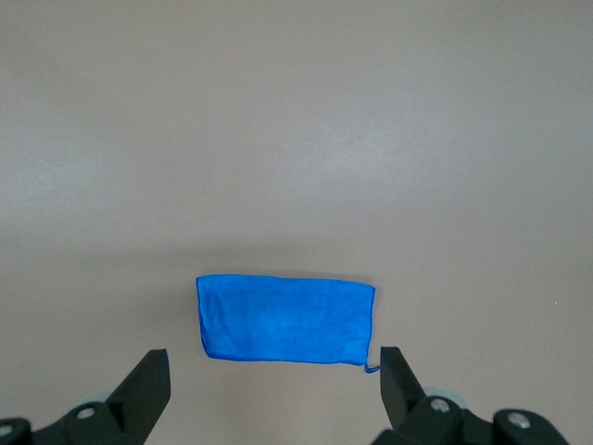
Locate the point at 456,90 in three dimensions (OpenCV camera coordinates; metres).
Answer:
(0.250, -0.212, 0.566)

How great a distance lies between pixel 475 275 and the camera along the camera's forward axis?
1.956 feet

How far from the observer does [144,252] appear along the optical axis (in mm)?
612

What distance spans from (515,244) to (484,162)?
0.146 metres

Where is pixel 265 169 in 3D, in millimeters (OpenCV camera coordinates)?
(-55, -90, 590)

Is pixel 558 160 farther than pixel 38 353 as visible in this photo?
No

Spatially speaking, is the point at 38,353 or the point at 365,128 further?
the point at 38,353

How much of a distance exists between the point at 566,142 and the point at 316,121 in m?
0.402

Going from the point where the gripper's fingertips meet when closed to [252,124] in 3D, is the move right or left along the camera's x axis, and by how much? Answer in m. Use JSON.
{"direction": "left", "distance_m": 0.064}

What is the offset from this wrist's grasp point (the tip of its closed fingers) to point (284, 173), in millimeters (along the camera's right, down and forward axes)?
(-12, -142, 426)

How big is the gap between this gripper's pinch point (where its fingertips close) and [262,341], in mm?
480

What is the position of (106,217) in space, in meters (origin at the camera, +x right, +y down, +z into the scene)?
(-0.328, -0.011, 0.608)

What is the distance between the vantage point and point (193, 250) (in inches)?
23.99

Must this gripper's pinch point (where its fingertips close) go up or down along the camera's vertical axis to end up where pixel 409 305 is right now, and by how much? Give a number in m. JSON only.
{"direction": "down", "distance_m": 0.078}

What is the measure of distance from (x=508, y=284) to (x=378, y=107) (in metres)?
0.365

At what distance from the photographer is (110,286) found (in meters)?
0.620

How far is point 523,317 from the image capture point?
601mm

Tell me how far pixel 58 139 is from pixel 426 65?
616 mm

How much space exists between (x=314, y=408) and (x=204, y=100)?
55.9 centimetres

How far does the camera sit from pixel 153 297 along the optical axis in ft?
2.033

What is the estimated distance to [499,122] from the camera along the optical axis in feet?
1.866

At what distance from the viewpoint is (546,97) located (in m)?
0.562

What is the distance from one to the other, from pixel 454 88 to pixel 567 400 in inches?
22.19

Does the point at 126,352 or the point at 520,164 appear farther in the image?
the point at 126,352

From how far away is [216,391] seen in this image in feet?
2.078
